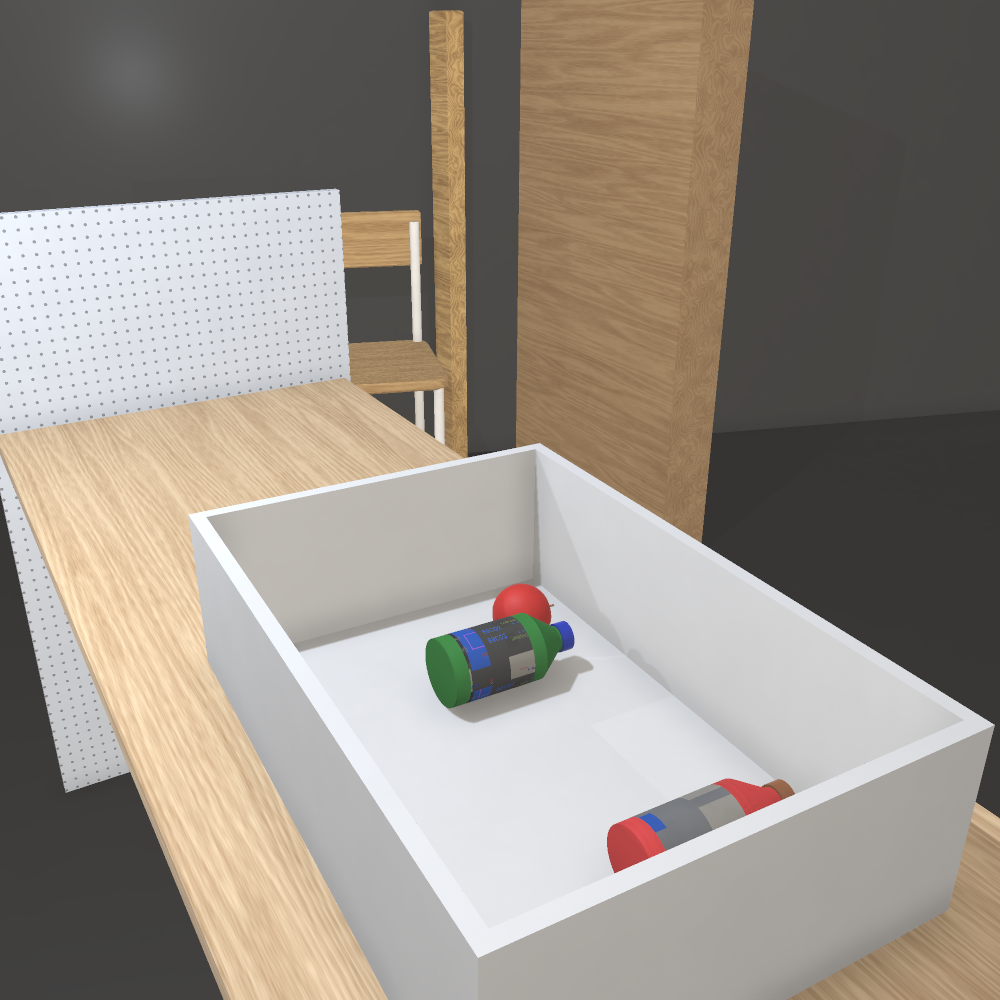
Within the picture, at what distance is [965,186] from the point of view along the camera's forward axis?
11.678 ft

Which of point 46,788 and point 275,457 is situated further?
point 46,788

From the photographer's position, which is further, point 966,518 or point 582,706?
point 966,518

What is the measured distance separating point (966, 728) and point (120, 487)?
3.856 feet

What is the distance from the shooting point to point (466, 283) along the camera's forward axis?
10.837ft

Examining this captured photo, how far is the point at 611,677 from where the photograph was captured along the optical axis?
104.0cm

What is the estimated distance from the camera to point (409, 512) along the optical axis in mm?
1106

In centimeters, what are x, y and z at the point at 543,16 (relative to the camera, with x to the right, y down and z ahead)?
(11.6, -128.7, 272.6)

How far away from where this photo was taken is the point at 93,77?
2.831 m

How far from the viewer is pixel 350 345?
3107 millimetres

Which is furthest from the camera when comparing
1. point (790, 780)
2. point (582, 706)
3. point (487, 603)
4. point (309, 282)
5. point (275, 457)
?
point (309, 282)

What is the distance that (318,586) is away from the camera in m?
1.084

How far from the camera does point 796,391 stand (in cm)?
374.2

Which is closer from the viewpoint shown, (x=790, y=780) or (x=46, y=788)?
(x=790, y=780)

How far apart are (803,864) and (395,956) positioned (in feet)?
0.874

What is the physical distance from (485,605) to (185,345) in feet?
2.905

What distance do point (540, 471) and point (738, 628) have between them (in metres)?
0.338

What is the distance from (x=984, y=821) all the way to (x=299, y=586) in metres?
0.676

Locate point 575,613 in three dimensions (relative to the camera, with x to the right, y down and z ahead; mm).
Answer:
(85, 128, 1153)

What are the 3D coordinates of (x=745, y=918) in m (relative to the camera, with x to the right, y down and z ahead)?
(0.152, 0.259, 0.633)

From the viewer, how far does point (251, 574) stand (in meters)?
1.040

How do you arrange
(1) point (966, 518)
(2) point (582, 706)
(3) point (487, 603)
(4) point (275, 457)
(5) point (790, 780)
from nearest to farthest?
(5) point (790, 780), (2) point (582, 706), (3) point (487, 603), (4) point (275, 457), (1) point (966, 518)

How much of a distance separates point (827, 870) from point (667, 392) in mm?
2027
